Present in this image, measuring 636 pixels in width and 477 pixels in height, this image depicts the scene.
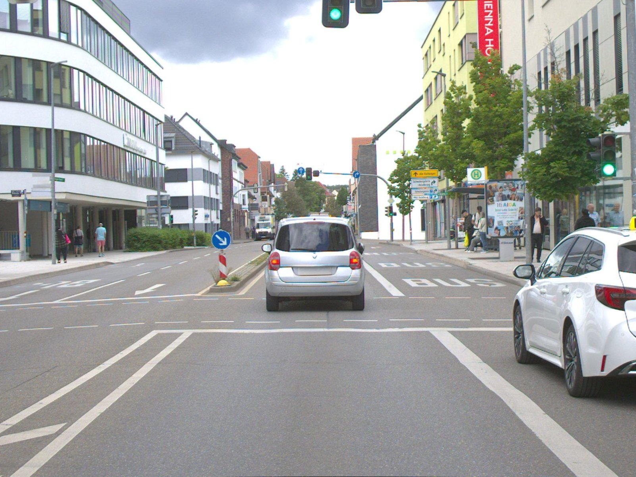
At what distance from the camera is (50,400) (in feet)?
37.6

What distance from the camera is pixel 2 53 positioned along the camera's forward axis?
234 ft

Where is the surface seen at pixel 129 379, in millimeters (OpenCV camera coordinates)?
(-1804, 1340, 13068)

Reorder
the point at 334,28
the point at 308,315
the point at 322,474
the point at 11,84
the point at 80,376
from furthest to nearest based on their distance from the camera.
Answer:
the point at 11,84, the point at 334,28, the point at 308,315, the point at 80,376, the point at 322,474

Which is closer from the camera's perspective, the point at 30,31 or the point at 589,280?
the point at 589,280

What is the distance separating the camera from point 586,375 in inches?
442

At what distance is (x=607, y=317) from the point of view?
10915 mm

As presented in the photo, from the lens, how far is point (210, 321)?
68.3 ft

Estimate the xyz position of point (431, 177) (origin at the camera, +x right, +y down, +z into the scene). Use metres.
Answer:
(6.61, -3.53, 79.10)

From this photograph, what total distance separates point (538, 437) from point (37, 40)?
67.1m

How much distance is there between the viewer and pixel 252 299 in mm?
26398

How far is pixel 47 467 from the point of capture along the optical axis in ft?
27.4

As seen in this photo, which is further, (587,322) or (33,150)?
(33,150)

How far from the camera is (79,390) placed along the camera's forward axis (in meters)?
12.2

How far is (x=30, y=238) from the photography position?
70118 millimetres

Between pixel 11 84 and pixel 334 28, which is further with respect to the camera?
pixel 11 84

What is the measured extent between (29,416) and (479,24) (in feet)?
230

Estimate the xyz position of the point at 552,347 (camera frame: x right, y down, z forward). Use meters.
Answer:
(2.19, 1.01, 12.72)

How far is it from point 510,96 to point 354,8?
21.0 metres

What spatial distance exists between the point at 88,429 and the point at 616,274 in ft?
14.4

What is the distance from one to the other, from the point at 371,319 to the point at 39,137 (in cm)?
5645

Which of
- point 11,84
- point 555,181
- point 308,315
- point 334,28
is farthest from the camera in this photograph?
point 11,84

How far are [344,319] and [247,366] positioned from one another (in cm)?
662
